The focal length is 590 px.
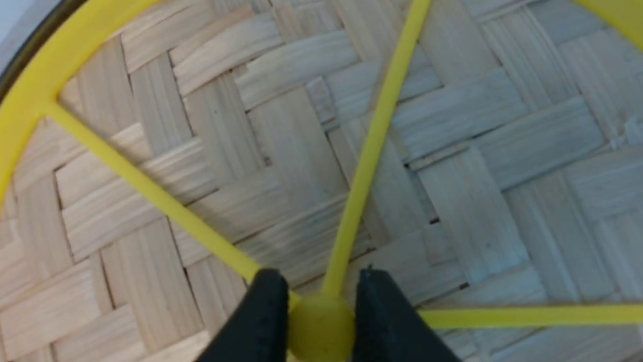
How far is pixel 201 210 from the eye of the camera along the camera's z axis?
13.2cm

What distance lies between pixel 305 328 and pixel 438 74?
0.065 m

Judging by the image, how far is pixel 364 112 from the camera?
13.4 cm

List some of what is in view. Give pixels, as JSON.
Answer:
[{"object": "lid", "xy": [477, 142]}]

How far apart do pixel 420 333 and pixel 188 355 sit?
0.058 m

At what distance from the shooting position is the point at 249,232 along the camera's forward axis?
130 mm

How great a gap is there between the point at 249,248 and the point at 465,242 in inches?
1.83

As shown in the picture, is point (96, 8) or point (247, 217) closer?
point (247, 217)

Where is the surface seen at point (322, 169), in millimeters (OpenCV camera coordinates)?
(0, -3, 133)

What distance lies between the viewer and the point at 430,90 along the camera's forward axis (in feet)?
0.441

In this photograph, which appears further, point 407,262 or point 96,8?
point 96,8

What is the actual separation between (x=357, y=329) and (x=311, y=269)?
0.072ft

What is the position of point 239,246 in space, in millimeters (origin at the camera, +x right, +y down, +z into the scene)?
(-18, 14, 130)

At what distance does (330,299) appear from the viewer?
0.115 meters

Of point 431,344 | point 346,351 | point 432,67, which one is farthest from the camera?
point 432,67

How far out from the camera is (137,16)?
155mm

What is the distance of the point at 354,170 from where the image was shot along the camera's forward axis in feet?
0.433

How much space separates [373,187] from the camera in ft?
0.431
